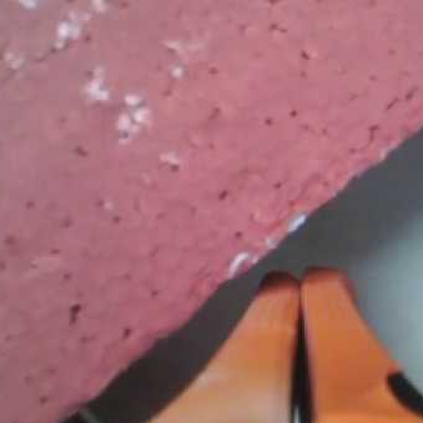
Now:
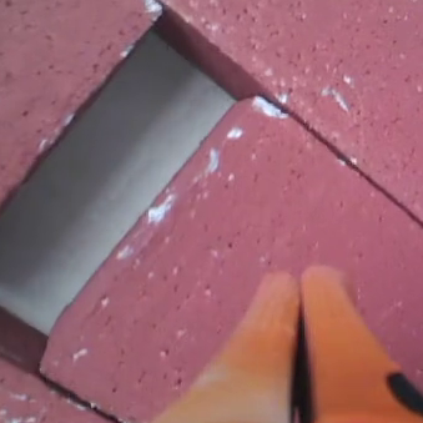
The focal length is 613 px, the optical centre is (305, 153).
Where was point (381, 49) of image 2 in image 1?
out of view
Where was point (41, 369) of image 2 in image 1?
out of view
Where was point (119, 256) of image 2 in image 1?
out of view
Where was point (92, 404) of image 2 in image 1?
out of view
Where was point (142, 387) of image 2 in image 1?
out of view
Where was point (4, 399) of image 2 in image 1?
out of view
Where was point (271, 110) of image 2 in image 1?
out of view
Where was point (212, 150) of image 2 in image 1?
out of view
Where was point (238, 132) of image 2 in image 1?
out of view
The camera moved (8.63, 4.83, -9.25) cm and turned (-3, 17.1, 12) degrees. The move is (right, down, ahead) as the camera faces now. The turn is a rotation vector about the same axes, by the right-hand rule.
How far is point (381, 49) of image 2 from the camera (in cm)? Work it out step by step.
In image 1: out of view, so can't triangulate
Depth: about 23.7 cm
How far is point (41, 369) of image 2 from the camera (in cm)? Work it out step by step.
In image 1: out of view, so can't triangulate
Depth: about 19.9 cm
